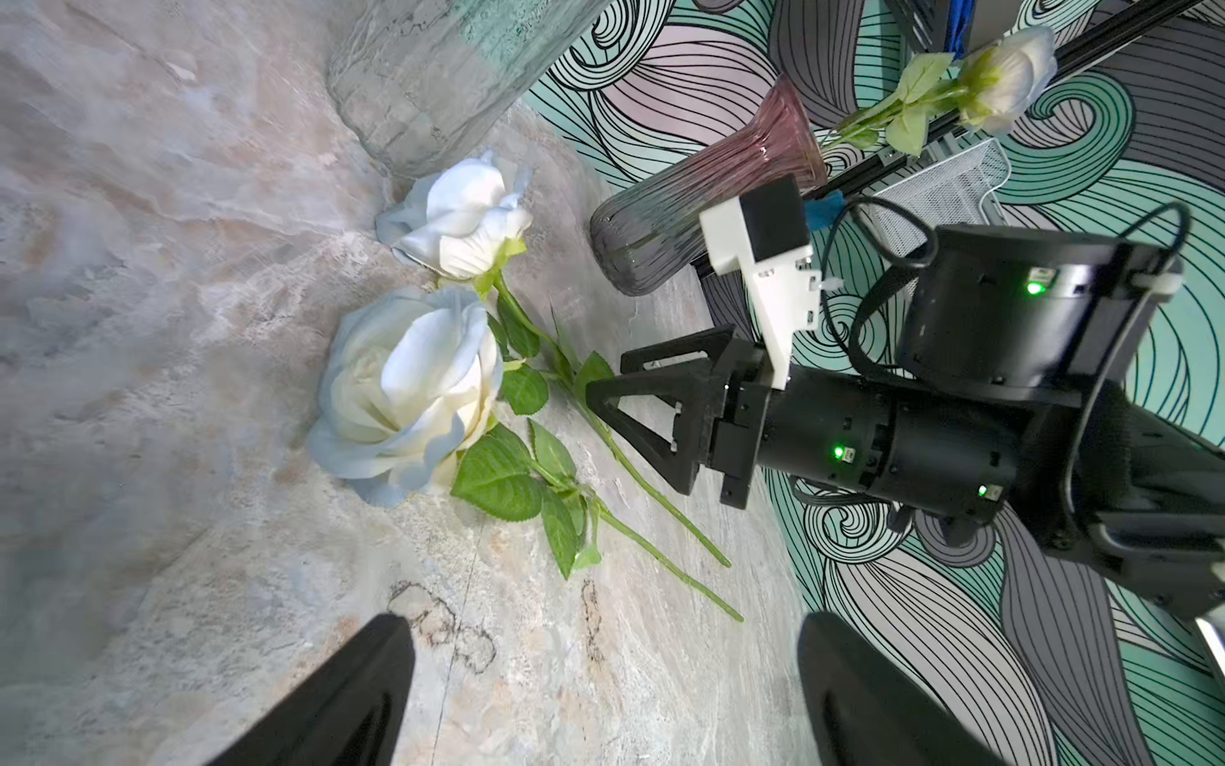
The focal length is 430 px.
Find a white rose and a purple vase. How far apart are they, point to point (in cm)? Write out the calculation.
White rose: at (410, 384), depth ≈ 15.3 cm
Purple vase: at (644, 225), depth ≈ 43.5 cm
Offset across the image ≈ 18.9 cm
Depth offset = 43.5 - 15.3 = 28.2 cm
Distance = √(offset across the image² + depth offset²) = √(18.9² + 28.2²) = 33.9 cm
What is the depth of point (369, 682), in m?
0.078
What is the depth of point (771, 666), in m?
0.461
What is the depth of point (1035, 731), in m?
0.560
